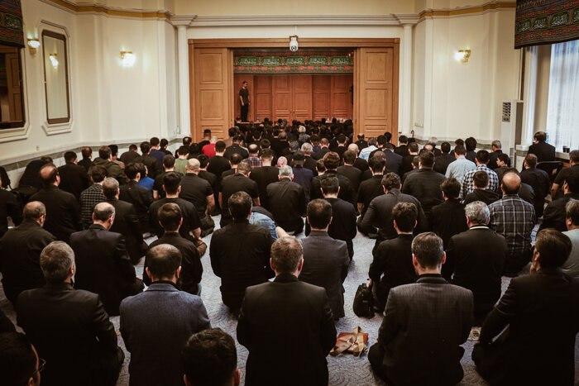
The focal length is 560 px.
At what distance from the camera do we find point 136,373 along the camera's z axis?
10.4ft

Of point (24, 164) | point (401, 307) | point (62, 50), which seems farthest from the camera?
point (62, 50)

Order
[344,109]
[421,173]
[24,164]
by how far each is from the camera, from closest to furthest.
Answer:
[421,173] → [24,164] → [344,109]

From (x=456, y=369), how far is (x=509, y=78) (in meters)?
9.93

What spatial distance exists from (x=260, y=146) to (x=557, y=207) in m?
5.42

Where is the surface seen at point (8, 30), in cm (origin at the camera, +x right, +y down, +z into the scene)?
(-427, -247, 845)

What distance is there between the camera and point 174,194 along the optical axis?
5.82 m

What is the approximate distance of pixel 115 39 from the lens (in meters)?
12.4

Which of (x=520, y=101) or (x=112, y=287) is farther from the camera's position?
(x=520, y=101)

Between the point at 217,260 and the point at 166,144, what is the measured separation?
585 centimetres

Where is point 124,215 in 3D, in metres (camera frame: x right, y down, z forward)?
(-1.75, 0.24, 5.89)

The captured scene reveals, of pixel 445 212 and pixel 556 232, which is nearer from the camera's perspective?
pixel 556 232

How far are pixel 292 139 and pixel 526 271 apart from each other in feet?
20.8

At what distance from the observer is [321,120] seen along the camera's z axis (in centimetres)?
1988

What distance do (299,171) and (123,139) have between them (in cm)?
600

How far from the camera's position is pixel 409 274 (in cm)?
461

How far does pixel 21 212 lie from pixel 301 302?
4.76 meters

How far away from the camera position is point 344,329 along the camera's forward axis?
192 inches

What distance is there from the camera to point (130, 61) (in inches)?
497

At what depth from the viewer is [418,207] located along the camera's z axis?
5.78 meters

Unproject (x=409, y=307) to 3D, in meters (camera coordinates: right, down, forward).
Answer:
(0.71, 0.67, 3.28)

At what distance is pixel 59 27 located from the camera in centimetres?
1088
